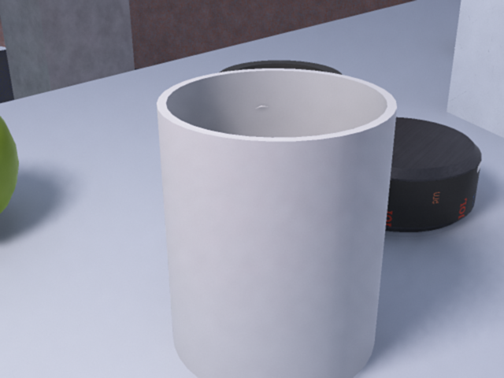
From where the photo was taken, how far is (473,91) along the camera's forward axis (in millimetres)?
466

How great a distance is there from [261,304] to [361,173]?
5.1 cm

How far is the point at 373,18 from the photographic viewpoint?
846 mm

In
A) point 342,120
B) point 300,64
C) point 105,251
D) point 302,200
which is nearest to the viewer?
point 302,200

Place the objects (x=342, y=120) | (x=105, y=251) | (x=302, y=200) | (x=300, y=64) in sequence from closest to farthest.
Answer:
(x=302, y=200), (x=342, y=120), (x=105, y=251), (x=300, y=64)

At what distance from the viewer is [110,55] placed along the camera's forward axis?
6.711 ft

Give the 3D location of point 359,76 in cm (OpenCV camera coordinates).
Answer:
(9.8, -10.3, 58.9)

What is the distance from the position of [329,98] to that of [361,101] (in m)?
0.015

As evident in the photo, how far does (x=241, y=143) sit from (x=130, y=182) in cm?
21.2

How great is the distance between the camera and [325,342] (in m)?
0.213

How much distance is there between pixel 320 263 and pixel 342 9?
341.1cm

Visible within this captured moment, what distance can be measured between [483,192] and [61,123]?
0.978ft

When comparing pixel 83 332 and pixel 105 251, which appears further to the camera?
pixel 105 251

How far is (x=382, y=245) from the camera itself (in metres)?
0.223

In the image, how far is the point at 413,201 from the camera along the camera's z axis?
313 millimetres

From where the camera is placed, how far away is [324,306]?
0.206 m

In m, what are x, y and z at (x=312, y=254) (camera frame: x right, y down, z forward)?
(0.018, 0.020, 0.196)

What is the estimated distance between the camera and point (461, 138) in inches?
13.66

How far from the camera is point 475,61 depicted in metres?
0.459

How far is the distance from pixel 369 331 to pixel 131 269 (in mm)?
117

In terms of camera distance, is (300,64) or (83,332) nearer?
(83,332)

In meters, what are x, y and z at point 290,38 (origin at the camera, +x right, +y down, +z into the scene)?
(0.045, -0.173, 0.739)

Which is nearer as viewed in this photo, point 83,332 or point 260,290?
point 260,290
